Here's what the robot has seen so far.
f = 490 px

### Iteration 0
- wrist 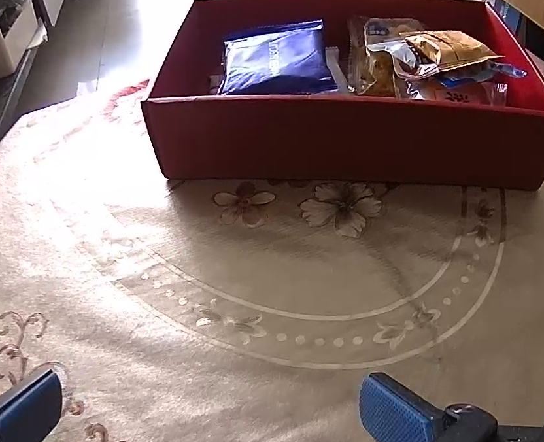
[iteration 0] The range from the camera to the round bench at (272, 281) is 0.286 m.
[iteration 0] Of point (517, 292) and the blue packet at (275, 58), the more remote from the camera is the blue packet at (275, 58).

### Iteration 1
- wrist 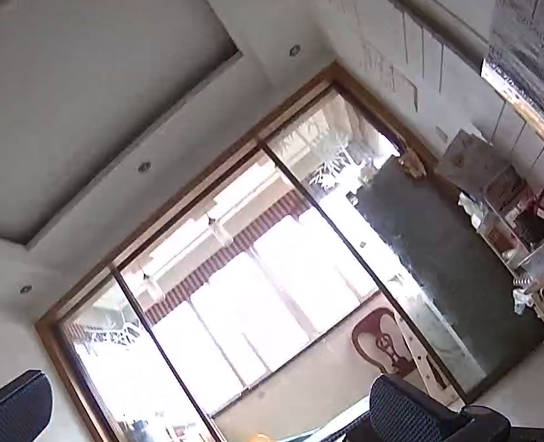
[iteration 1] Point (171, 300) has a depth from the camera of 3.845 m.
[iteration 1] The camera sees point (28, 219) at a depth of 2.981 m.
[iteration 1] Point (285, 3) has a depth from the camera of 2.642 m.
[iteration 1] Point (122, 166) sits 3.073 m from the camera.
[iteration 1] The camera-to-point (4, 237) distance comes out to 2.966 m.
